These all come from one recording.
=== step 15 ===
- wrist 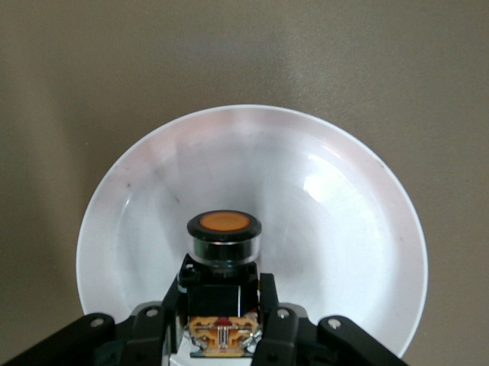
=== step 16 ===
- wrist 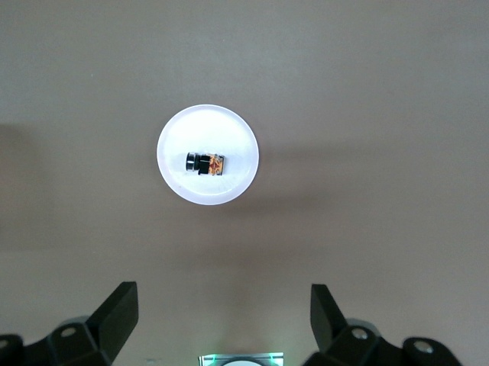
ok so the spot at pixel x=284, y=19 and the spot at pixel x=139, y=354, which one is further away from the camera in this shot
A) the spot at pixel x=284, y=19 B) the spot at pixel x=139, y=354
B
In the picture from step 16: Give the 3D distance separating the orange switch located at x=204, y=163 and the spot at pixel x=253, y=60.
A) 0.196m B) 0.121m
A
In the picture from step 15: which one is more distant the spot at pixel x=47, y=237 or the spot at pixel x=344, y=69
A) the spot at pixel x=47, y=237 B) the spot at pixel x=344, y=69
A
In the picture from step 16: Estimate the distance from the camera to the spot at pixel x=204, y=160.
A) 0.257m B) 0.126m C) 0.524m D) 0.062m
C
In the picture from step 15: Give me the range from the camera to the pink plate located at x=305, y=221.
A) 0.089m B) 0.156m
B
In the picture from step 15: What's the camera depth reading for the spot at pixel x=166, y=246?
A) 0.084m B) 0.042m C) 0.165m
C
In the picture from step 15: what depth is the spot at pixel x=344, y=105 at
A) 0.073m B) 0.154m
B
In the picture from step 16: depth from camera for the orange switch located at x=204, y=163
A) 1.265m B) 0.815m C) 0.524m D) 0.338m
C
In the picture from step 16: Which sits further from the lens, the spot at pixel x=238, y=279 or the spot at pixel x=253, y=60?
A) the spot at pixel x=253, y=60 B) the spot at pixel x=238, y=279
B
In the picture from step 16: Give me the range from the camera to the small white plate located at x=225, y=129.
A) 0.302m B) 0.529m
B
